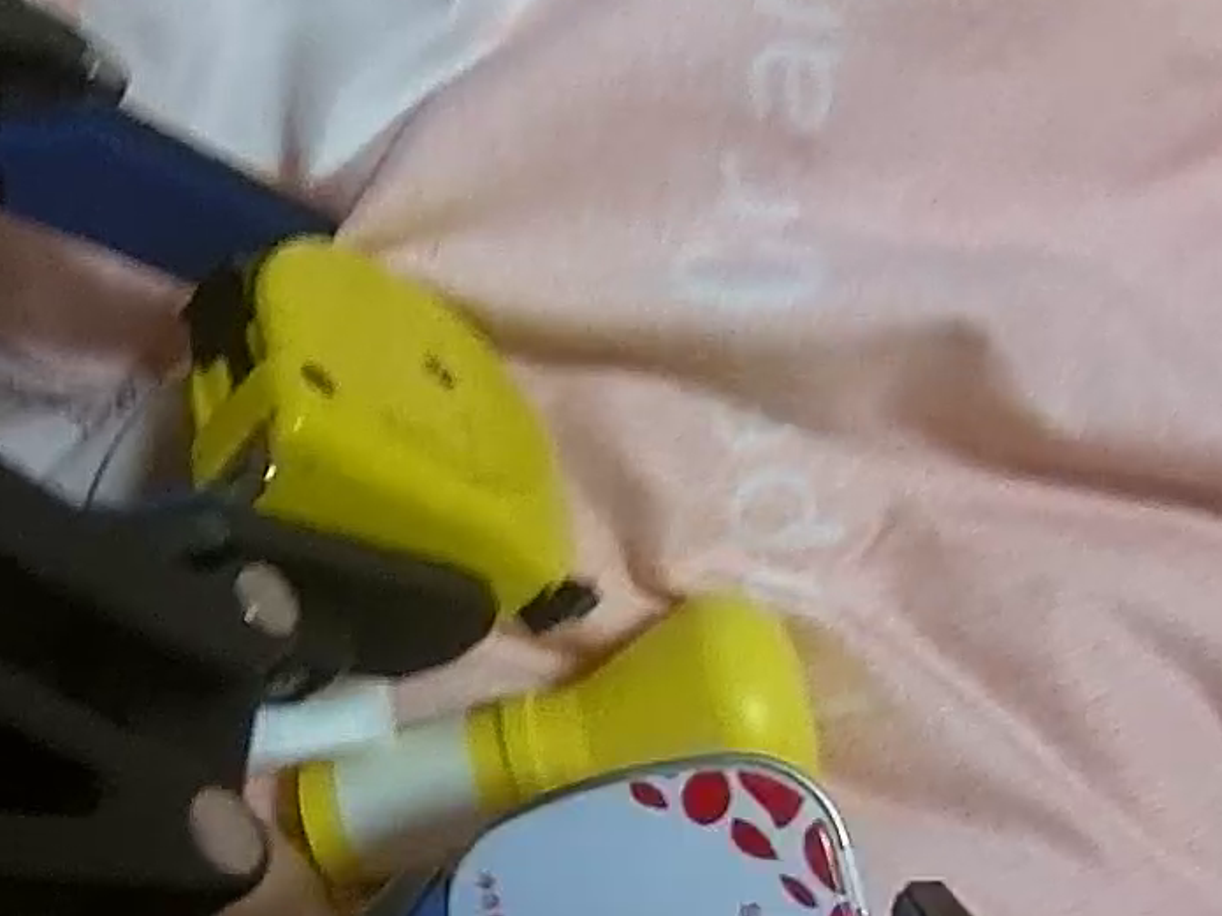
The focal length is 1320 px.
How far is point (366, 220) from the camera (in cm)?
20.6
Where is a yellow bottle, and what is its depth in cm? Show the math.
Location: (714, 676)
Opposite edges: (295, 797), (803, 674)
Size in the image = sqrt((803 - 295)^2 + (797 - 674)^2) = 523 px
True size: about 8.5 cm
Depth = focal length * true size / size in the image = 1320 * 8.5 / 523 = 21.5 cm
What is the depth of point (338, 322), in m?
0.153
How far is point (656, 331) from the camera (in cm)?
21.9
